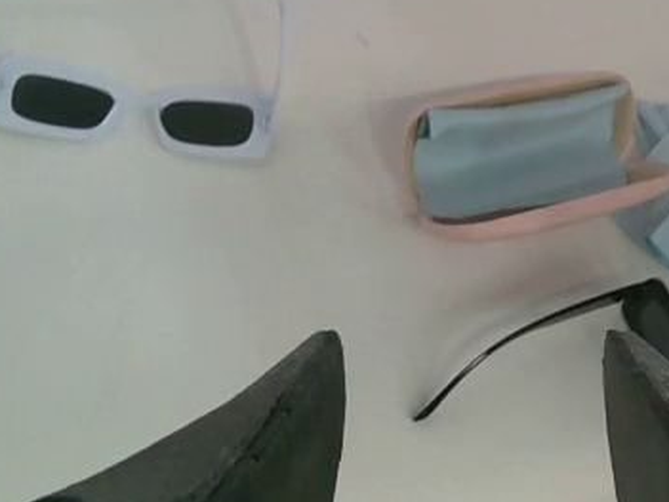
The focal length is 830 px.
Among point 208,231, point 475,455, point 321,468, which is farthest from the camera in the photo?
point 208,231

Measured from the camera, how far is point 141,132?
1.565ft

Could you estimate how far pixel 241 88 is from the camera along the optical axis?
0.500m

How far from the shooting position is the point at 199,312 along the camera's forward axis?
431mm

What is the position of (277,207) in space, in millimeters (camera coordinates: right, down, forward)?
(-29, -24, 466)

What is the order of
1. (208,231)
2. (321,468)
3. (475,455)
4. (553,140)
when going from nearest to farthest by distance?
(321,468) < (475,455) < (208,231) < (553,140)

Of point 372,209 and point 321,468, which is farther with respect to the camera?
point 372,209

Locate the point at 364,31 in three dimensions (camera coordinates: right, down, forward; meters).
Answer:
(0.021, -0.141, 0.537)

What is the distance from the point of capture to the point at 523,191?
48.0 centimetres

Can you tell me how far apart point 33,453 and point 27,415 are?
1.8 centimetres

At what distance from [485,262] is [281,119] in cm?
14.6

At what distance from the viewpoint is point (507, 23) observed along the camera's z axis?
0.559 meters

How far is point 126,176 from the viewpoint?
0.463m

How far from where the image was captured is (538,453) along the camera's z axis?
0.416 metres

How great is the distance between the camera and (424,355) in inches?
17.11

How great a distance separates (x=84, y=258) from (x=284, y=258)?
0.098 metres

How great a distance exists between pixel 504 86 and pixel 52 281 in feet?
0.962

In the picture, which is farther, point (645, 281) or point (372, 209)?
point (372, 209)

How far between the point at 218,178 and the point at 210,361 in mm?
106

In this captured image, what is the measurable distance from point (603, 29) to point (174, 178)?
321mm

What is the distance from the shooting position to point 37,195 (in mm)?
451

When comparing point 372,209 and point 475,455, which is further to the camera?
point 372,209

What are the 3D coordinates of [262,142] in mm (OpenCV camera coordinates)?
(-39, -62, 483)
